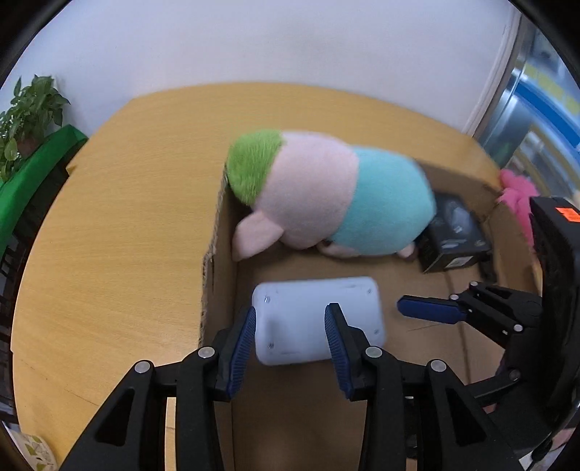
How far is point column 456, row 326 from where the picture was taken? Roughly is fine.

20 cm

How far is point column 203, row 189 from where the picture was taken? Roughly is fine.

26 cm

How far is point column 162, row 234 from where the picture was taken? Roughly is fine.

22 cm

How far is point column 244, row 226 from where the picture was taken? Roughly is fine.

17 cm

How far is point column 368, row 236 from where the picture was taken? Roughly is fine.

17 cm

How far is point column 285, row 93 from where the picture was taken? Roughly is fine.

48 cm

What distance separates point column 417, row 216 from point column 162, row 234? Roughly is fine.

26 cm

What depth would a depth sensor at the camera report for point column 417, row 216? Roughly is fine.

16 cm

